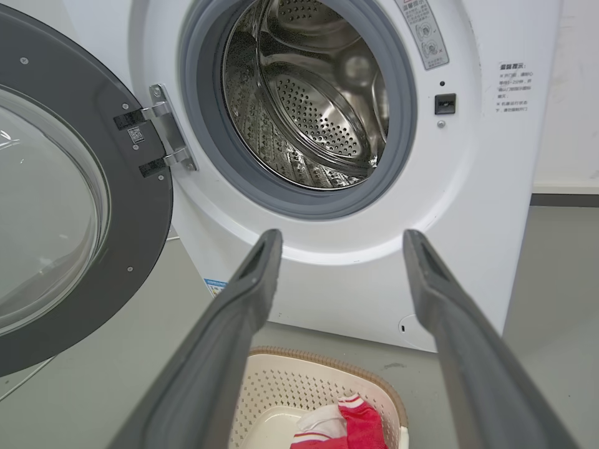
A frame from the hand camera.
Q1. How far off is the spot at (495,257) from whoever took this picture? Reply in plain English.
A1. The range from the camera to the spot at (495,257) is 15 in.

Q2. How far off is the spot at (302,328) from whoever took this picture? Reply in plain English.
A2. The range from the camera to the spot at (302,328) is 28 in.

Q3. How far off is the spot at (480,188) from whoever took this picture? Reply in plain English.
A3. The range from the camera to the spot at (480,188) is 13 in.

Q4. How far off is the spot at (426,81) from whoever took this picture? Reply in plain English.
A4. The range from the camera to the spot at (426,81) is 13 in.

